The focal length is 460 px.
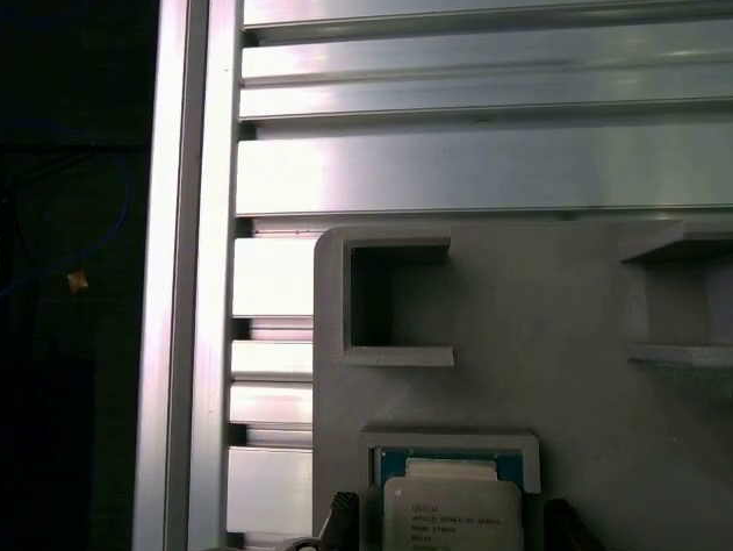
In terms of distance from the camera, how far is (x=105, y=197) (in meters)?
1.034

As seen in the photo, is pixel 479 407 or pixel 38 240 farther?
pixel 38 240

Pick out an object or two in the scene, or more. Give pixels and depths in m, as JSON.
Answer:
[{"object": "chip", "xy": [450, 519], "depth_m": 0.114}]

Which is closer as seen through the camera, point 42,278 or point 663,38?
point 663,38

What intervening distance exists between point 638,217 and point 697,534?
0.104 meters

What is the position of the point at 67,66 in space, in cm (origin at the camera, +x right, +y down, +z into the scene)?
(-70.7, -49.4, 109.0)

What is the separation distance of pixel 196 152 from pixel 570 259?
0.138 metres

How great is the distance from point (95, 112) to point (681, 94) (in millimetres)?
1221

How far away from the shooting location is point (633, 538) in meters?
0.140

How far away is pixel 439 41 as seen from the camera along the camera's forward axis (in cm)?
17.2

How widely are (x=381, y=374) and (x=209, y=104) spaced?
0.389ft

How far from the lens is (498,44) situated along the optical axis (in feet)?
0.557

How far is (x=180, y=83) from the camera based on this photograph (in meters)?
0.174

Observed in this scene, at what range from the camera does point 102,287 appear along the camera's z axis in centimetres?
102.1

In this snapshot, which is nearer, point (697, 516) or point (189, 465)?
point (697, 516)

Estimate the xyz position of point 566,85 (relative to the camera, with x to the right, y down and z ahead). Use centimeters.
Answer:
(7.4, -7.0, 16.8)

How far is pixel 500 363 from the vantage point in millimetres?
146

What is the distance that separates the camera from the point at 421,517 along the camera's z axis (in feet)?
0.367
